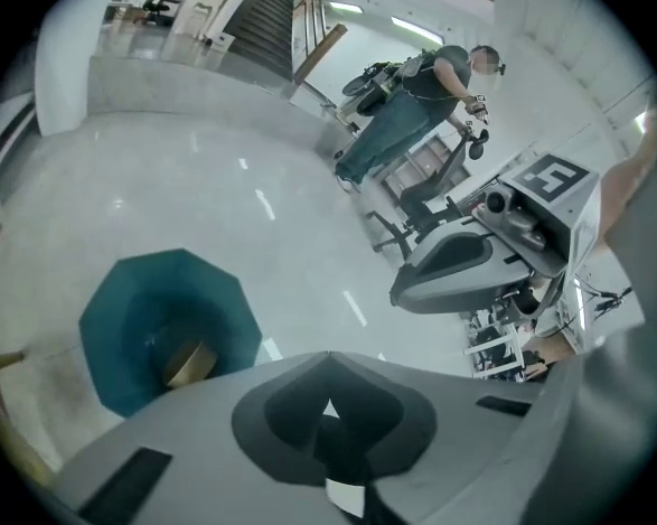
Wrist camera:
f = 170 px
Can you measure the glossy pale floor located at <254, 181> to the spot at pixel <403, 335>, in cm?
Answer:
125.7cm
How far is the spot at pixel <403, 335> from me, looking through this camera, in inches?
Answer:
38.8in
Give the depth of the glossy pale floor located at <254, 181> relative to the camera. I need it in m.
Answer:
0.780m
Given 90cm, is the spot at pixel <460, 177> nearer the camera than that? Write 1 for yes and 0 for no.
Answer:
0
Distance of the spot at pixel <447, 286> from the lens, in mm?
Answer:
103mm
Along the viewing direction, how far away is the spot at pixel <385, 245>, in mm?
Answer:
1298mm
